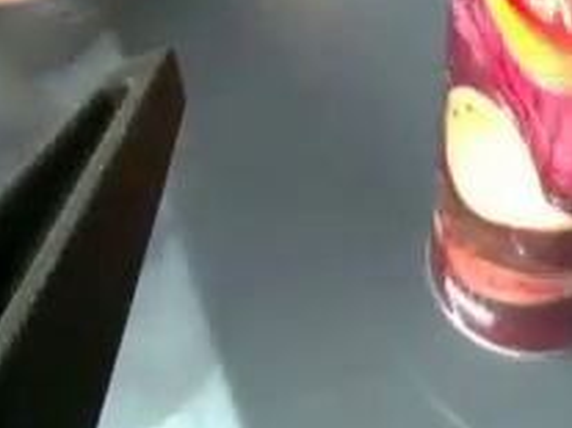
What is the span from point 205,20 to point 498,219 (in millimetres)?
177

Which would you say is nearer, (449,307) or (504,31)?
(504,31)

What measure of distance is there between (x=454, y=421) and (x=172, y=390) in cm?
8.6

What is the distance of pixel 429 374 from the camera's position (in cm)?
28.6

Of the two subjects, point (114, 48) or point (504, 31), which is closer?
point (504, 31)

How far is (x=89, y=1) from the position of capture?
0.36 meters

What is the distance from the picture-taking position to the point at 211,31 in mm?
351

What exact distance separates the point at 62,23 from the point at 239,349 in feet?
0.48

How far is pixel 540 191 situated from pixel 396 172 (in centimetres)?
12.4

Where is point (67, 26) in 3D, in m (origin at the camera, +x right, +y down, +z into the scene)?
(-0.080, -0.072, 0.358)

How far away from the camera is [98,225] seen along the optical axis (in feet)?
0.33

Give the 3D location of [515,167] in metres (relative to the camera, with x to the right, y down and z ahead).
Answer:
(0.050, -0.010, 0.193)

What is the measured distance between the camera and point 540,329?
0.862ft

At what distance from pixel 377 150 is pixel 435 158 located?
21 millimetres

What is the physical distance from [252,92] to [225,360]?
0.10 meters

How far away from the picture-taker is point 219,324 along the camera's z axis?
0.992 ft

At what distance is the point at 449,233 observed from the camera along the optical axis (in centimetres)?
25.6

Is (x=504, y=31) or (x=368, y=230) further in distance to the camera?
(x=368, y=230)

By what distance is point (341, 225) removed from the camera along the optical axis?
313 millimetres

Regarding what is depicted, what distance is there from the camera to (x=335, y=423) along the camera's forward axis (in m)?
0.28

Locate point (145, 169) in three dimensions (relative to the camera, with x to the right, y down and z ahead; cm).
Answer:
(-1.6, -0.6, 11.3)
